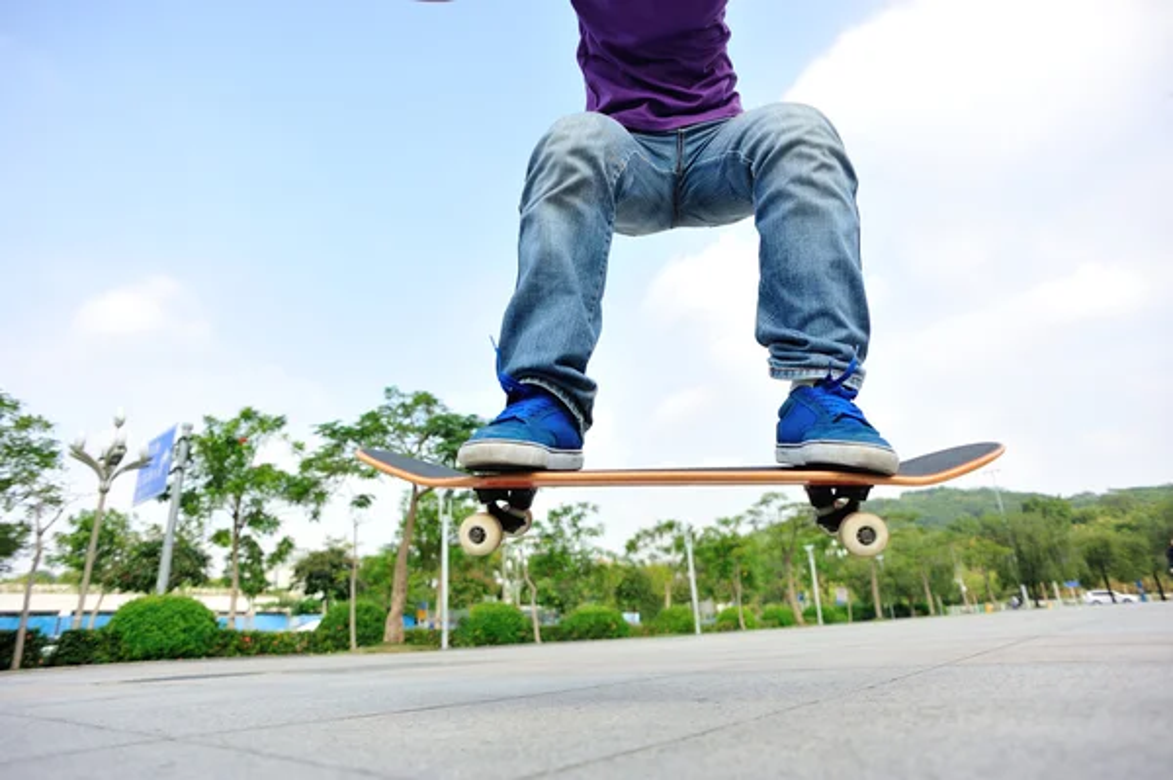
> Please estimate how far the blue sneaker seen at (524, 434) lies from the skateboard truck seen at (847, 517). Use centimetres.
The 3D distance between the blue sneaker seen at (524, 434) and the skateboard truck seen at (847, 517) comes to 42.5 centimetres.
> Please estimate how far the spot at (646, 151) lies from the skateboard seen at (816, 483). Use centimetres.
The 3D distance between the spot at (646, 151) and the skateboard seen at (816, 483) comes to 51.2 centimetres.
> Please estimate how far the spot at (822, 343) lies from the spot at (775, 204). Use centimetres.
The 3D distance between the spot at (822, 343) and the spot at (775, 204) comes to 19.3 centimetres.
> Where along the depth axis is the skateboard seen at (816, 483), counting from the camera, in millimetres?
From the lens, the skateboard seen at (816, 483) is about 977 millimetres away.
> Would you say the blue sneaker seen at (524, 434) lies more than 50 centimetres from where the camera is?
Yes.
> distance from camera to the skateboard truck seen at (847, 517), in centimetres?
The camera is separated from the skateboard truck seen at (847, 517) by 102.1 centimetres.
